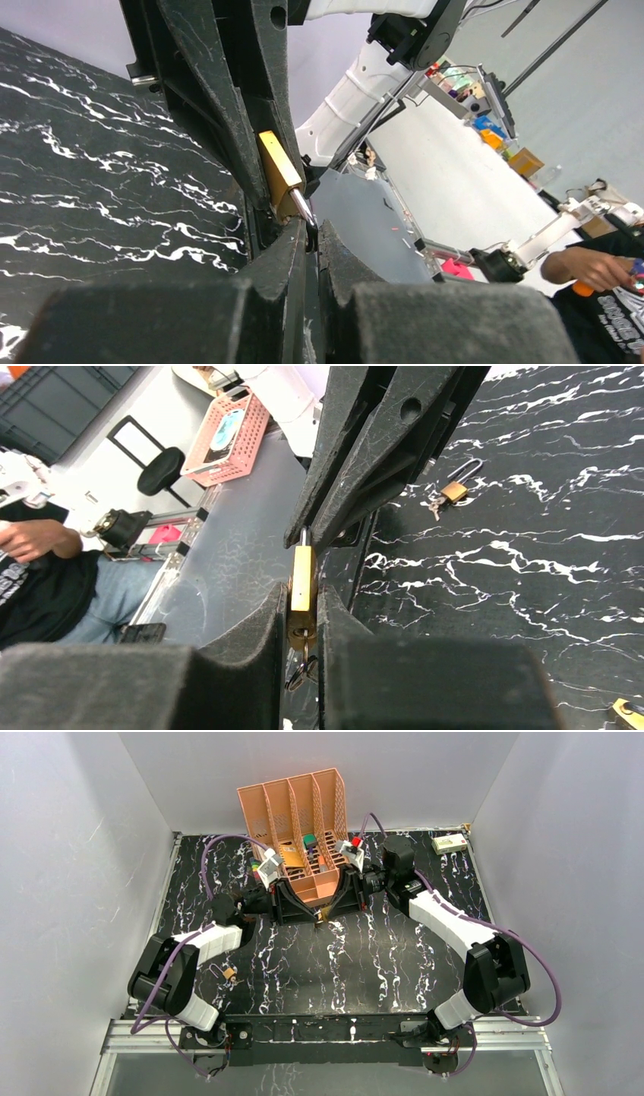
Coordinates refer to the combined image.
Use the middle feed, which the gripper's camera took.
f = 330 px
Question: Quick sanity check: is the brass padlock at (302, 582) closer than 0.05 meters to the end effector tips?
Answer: yes

